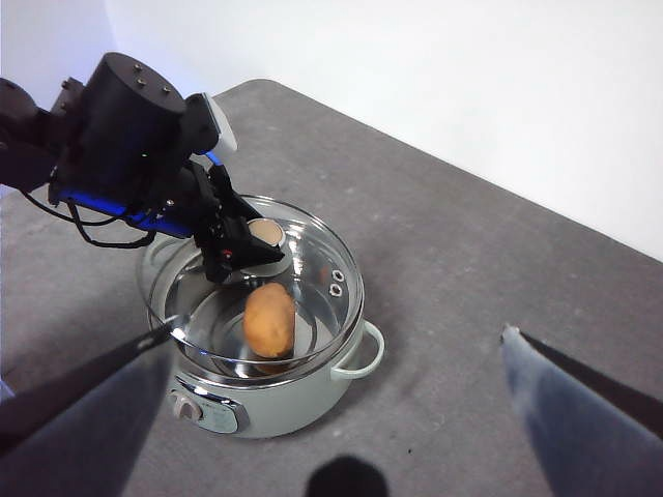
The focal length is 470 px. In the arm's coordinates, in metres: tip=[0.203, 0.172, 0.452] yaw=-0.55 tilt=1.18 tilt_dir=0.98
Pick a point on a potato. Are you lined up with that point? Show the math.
Potato: pixel (270, 321)
Spot straight below the gripper: below the picture
Offset right in the picture ≈ -0.044 m
Offset up in the picture ≈ 0.248 m
Picture right, in the arm's axes = (cos(yaw), sin(yaw)) = (cos(-0.55), sin(-0.55)) = (0.853, -0.523)
Picture up, in the arm's axes = (-sin(yaw), cos(yaw)) = (0.523, 0.853)
Move = offset right * picture right + offset up * picture up = -0.044 * (0.853, -0.523) + 0.248 * (0.523, 0.853) = (0.092, 0.235) m
New position = tip + move = (0.203, 0.172) + (0.092, 0.235) = (0.295, 0.407) m
Distance to move = sqrt(0.092^2 + 0.235^2) = 0.252 m
Lined up (within 0.02 m)? 0.252 >= 0.02, so no
